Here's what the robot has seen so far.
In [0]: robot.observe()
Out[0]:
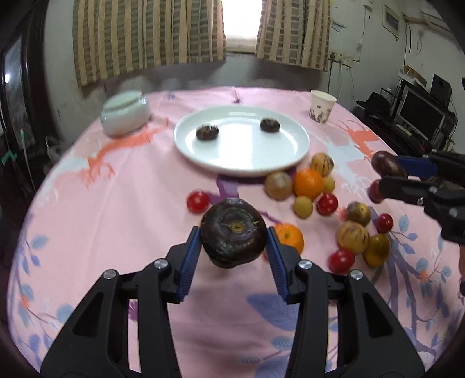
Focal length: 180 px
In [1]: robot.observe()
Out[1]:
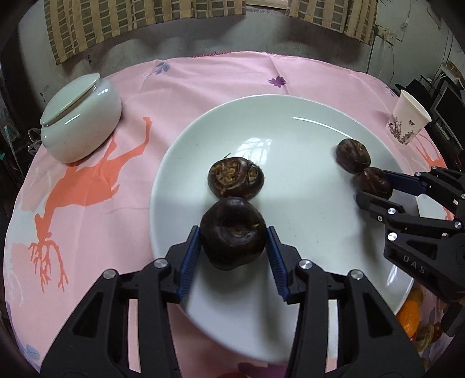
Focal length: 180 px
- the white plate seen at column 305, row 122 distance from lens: 189 mm.
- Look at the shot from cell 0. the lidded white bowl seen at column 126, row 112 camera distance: 336 mm.
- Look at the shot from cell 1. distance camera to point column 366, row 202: 132 mm.
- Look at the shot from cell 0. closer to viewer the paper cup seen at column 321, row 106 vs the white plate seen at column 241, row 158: The white plate.
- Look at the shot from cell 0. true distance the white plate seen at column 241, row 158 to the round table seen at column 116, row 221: 220 mm.
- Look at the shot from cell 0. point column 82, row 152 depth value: 311 mm.
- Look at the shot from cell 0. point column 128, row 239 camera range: 188 mm.
